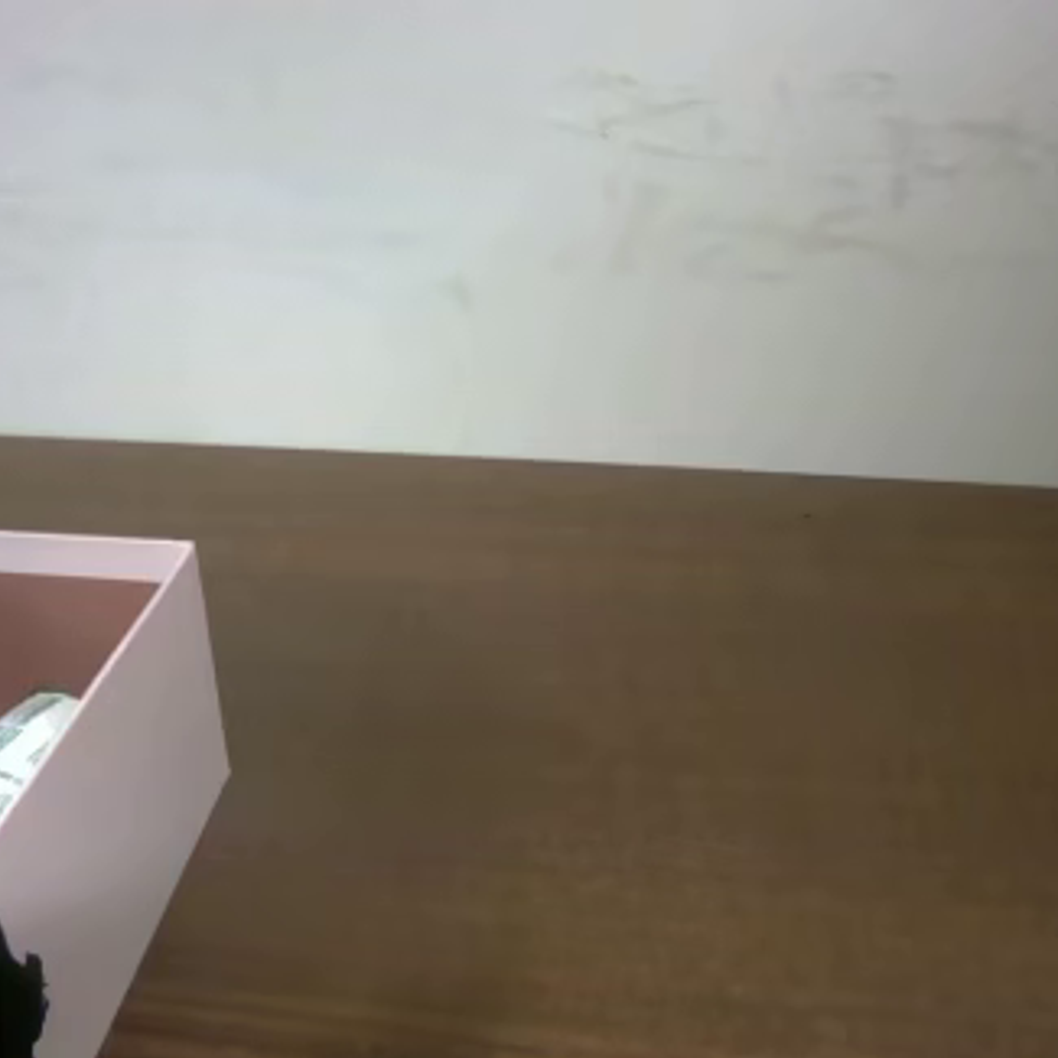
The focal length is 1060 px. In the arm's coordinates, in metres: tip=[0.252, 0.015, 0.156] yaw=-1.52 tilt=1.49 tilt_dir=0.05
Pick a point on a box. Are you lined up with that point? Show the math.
Box: pixel (8, 616)
Spot straight below the gripper: below the picture
Gap right in the picture ≈ -0.166 m
Gap up in the picture ≈ 0.226 m
Picture right, in the arm's axes = (cos(yaw), sin(yaw)) = (cos(-1.52), sin(-1.52)) = (0.051, -0.999)
Picture up, in the arm's axes = (-sin(yaw), cos(yaw)) = (0.999, 0.051)
Move = gap right × picture right + gap up × picture up = -0.166 × (0.051, -0.999) + 0.226 × (0.999, 0.051) = (0.217, 0.177) m
New position = tip + move = (0.252, 0.015) + (0.217, 0.177) = (0.469, 0.192) m
Length of the move = √(0.217² + 0.177²) = 0.280 m
Lined up (within 0.02 m)? 0.280 ≥ 0.02, so no
